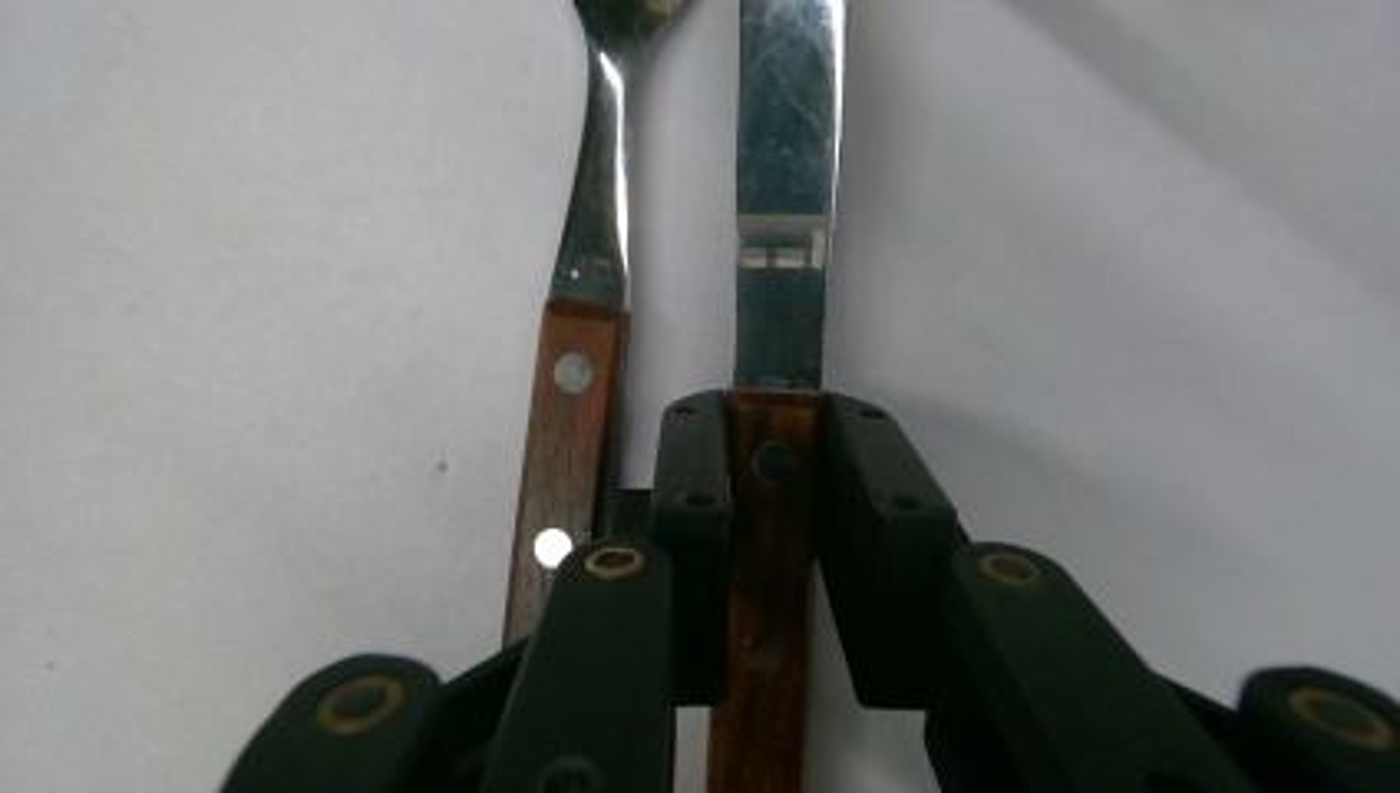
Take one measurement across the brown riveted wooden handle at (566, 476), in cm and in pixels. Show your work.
Physical size ≈ 1.4 cm
Opposite edges: (522, 471), (610, 482)
Apparent size = √((610 - 522)² + (482 - 471)²) = 89 px
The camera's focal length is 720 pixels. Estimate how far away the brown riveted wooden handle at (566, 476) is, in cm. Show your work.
Depth = focal length · physical size / apparent size = 720 · 1.4 / 89 = 11.3 cm
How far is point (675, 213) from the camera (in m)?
0.11
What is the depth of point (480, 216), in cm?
11.5
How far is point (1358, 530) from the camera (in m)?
0.11
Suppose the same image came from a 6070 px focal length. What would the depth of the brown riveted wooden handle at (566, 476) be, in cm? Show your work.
Depth = focal length · physical size / apparent size = 6070 · 1.4 / 89 = 95.5 cm
